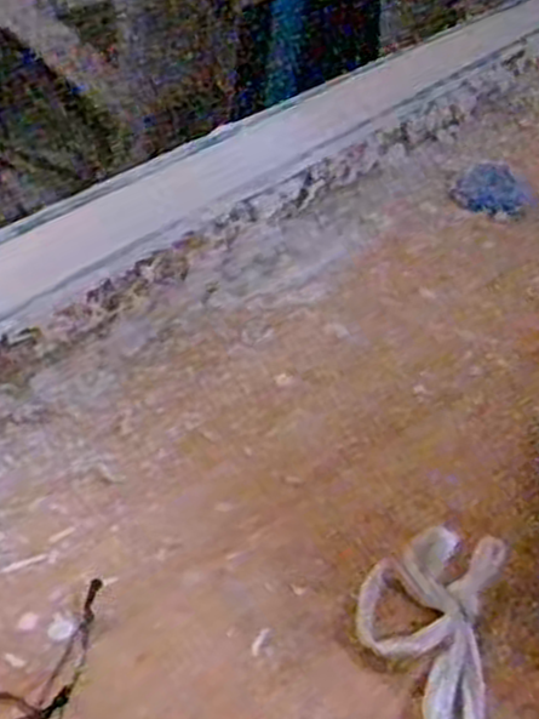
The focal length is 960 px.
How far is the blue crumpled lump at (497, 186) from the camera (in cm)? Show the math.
Edge pixels: (454, 181), (534, 199)
Actual size ~ 8.3 cm
Size in pixels = sqrt((534 - 454)**2 + (199 - 181)**2) = 82 px
Distance from the camera = focal length * actual size / size in pixels = 960 * 8.3 / 82 = 97.2 cm
